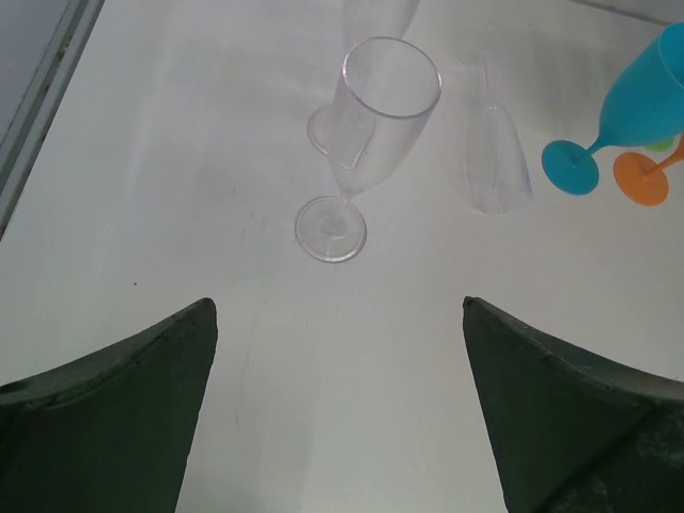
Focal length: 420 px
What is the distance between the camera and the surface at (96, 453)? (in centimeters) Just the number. 7.7
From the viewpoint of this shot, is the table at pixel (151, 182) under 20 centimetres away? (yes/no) No.
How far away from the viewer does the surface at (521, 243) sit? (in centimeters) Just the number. 44.5
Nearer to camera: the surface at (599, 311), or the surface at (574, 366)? surface at (574, 366)
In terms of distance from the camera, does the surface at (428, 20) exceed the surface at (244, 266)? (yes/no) Yes.
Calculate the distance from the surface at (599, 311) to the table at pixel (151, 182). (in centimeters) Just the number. 47.1
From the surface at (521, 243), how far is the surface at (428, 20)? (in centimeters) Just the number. 31.5
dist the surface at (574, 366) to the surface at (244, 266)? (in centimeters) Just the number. 32.9
